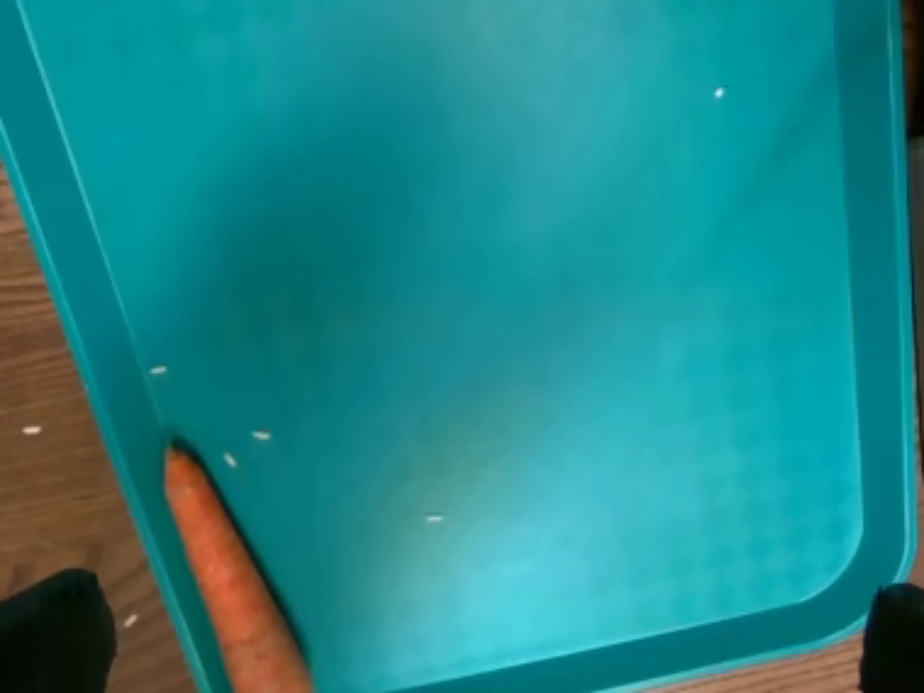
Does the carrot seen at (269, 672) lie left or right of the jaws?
Relative to the gripper, the carrot seen at (269, 672) is on the left.
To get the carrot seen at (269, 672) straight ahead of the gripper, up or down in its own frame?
To aim directly at the carrot seen at (269, 672), the end effector must shift, in its own frame, down.
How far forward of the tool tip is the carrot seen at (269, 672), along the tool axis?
The approach depth from the fingertips to the carrot seen at (269, 672) is about 14.5 centimetres.
